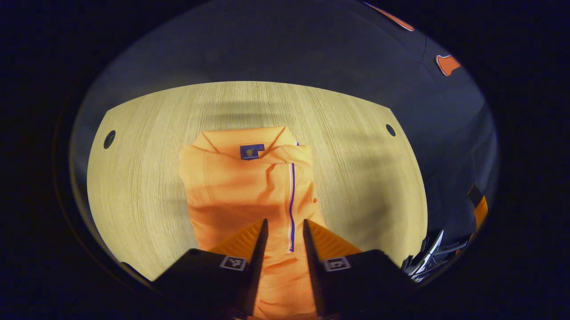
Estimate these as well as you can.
Between the spot at (x=204, y=159) and the spot at (x=319, y=237), the greater distance from the camera belongs to the spot at (x=204, y=159).
Looking at the spot at (x=344, y=131) and the spot at (x=202, y=152), the one further back is the spot at (x=344, y=131).
Comparing the spot at (x=307, y=59) with the spot at (x=168, y=159), the object at greater depth is the spot at (x=307, y=59).
distance from the spot at (x=247, y=213) to the orange shirt near (x=236, y=190) is roughly 3.9 cm
Straight-line distance, the spot at (x=168, y=159) to the spot at (x=307, y=59): 36.7 cm.
